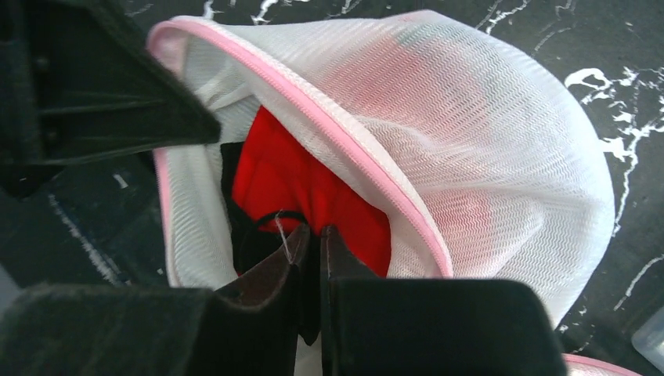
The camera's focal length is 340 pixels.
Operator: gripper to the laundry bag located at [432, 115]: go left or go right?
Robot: right
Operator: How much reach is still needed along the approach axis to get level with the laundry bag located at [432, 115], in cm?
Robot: 3.3
